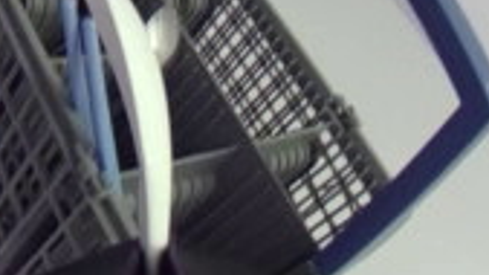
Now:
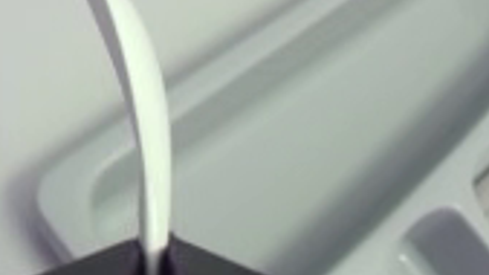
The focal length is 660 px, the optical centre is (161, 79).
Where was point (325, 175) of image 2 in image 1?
out of view
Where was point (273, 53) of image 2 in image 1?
out of view
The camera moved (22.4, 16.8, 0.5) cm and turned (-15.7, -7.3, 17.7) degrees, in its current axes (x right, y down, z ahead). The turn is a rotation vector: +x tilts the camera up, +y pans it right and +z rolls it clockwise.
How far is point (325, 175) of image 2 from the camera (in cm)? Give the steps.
Match in image 1: out of view, so can't triangulate
Depth ≈ 27.1 cm
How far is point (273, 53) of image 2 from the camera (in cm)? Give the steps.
Match in image 1: out of view, so can't triangulate
Depth ≈ 24.6 cm
